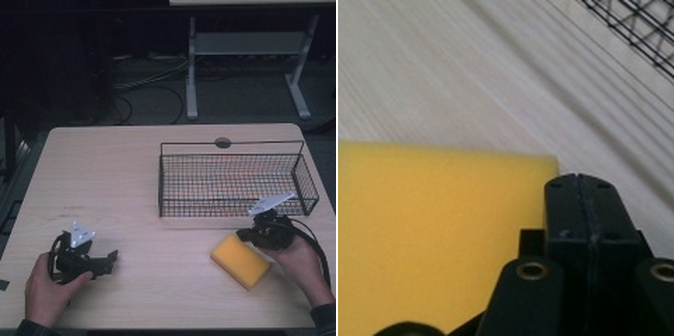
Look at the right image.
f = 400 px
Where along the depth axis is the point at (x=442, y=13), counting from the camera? about 7.0 inches
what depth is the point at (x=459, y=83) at about 6.4 inches
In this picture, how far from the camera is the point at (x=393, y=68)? about 6.7 inches
